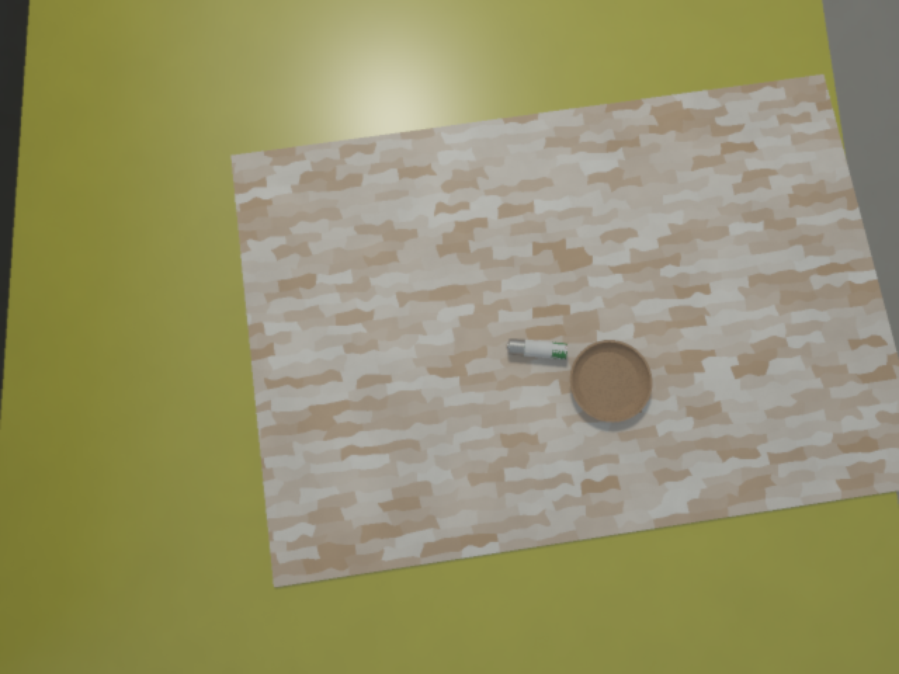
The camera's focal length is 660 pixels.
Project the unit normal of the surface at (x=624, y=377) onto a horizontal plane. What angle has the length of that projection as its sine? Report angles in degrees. around 0°
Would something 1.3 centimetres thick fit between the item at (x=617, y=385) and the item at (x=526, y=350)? no
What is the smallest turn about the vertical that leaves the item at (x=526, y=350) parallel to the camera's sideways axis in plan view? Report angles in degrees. around 5°
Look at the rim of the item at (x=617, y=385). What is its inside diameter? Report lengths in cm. around 6.6 centimetres
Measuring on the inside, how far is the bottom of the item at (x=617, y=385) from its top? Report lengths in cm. around 0.9 centimetres
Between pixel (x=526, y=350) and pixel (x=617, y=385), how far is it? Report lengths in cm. around 8.5 centimetres
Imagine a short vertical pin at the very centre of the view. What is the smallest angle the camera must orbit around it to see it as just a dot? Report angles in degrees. around 10°
